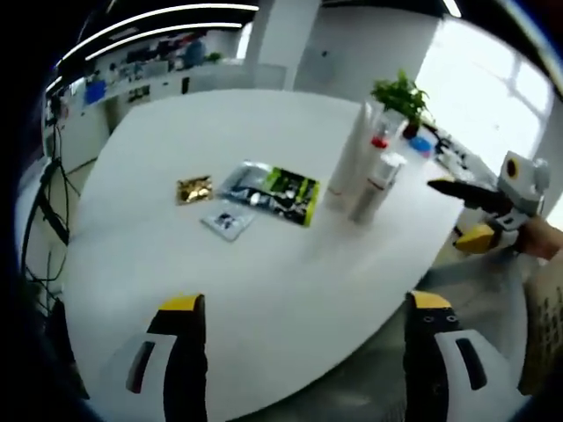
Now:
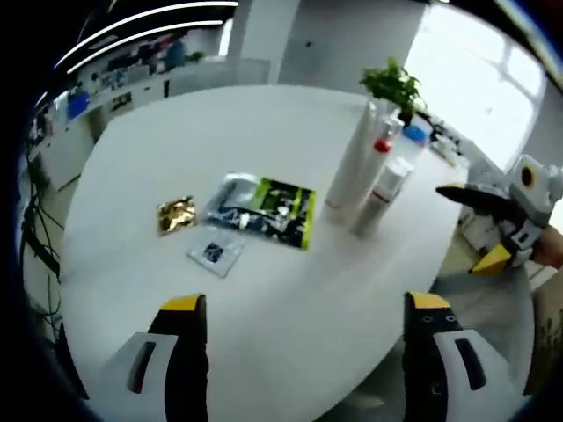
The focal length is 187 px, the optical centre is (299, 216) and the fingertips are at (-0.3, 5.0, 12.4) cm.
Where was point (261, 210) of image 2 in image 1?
[270, 192]
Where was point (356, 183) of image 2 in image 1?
[355, 173]
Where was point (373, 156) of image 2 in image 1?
[371, 151]
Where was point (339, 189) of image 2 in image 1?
[339, 178]
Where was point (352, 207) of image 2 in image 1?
[351, 195]
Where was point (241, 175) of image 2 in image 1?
[255, 163]
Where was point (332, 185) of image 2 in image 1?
[334, 174]
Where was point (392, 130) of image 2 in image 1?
[389, 130]
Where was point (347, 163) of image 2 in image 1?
[346, 154]
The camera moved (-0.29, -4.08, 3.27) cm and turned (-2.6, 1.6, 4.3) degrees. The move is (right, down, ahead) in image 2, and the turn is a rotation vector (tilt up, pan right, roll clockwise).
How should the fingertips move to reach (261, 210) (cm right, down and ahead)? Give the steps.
Same point in image 1: (270, 192)
Lens distortion: small
Corrected for the turn = (270, 192) rotated by (2.6, -1.6, -4.3) degrees = (262, 186)
Disparity in y = 186 - 210 = -24 px
Pixels from centre = 186 - 216 = -30 px
Depth = (focal length × move down - pixels from centre × move ahead) / disparity = (187 × (-4.08) - (-30) × 3.27) / (-24) = (-762.96 - (-98.1)) / (-24) = -664.86 / (-24) = 27.7 cm
Right of the camera = (x - centre x) × depth / focal length = (261 - 299) × 27.7 / 187 = -5.6 cm
Down from the camera = (y - centre y) × depth / focal length = (210 - 216) × 27.7 / 187 = -0.9 cm
Offset = (right, down, depth) - fingertips = (-5.6, -0.9, 27.7) - (-0.3, 5.0, 12.4) = (-5.3, -5.9, 15.3) cm
Between the fingers? no
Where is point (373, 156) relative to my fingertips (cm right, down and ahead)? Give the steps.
Same point in image 1: (371, 151)
Lens distortion: too large to triangulate
Depth ≈ 23.1 cm
Right of the camera ≈ 10.1 cm
Down from the camera ≈ -8.2 cm
Offset = (right, down, depth) - fingertips = (10.1, -8.2, 23.1) - (-0.3, 5.0, 12.4) = (10.4, -13.2, 10.7) cm
Between the fingers? no
